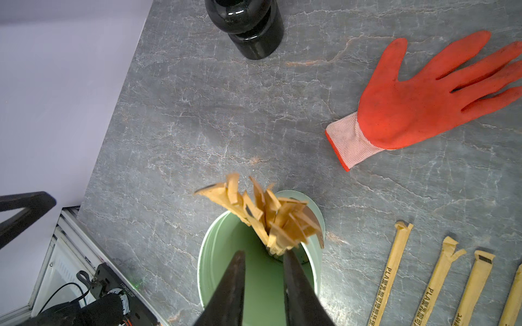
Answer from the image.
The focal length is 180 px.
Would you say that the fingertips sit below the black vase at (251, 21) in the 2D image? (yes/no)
Yes.
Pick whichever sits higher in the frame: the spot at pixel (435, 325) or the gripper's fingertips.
In the frame, the gripper's fingertips appear higher than the spot at pixel (435, 325).
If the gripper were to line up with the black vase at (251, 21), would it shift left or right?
Confirmed: left.
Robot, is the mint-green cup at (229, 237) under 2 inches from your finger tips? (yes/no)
No.
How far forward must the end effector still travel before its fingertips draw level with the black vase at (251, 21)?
About 0.237 meters.
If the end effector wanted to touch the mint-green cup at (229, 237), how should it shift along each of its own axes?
Move 0.037 meters left, 0.073 meters down and 0.080 meters forward.
